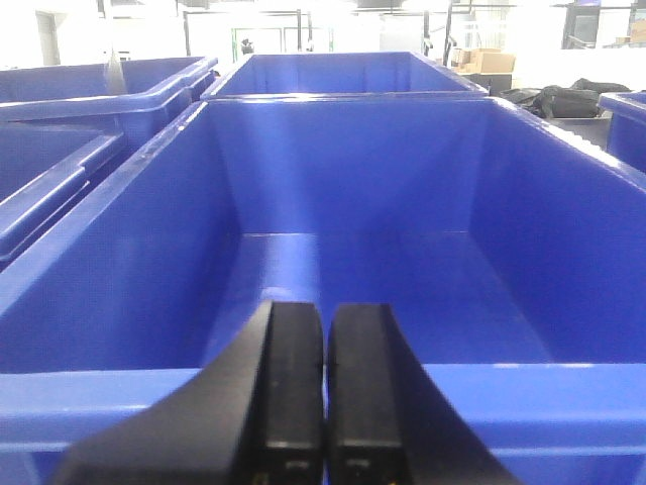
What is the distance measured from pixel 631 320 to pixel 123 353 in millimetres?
310

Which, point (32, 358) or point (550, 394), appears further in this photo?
point (32, 358)

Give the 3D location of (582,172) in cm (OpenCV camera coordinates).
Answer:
(19.8, -3.6, 36.9)

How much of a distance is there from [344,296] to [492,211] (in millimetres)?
190

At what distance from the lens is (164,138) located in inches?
16.27

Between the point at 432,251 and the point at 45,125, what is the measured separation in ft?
1.370

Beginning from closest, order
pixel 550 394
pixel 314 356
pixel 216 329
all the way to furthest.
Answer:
pixel 314 356 → pixel 550 394 → pixel 216 329

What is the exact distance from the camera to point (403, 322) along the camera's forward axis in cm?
45.3

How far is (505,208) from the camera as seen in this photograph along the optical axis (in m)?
0.508

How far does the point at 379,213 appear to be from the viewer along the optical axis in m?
0.606

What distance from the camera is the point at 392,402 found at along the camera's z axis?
78 mm

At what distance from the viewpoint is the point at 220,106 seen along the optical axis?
1.832 feet

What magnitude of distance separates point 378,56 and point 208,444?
1001 mm

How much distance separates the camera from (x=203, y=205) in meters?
0.492

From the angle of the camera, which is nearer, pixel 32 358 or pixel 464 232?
pixel 32 358

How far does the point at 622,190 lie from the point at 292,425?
12.68 inches

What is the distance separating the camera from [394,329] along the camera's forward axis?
102 millimetres

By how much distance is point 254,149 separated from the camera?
0.576 m

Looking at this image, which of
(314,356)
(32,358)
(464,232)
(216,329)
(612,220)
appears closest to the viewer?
(314,356)

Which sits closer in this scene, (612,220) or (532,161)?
(612,220)

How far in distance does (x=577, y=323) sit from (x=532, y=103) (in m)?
2.309

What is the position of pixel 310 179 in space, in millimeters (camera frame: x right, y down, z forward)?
(-2, -49, 591)

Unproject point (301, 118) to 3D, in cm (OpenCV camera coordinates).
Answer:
(-1.3, -11.5, 56.4)
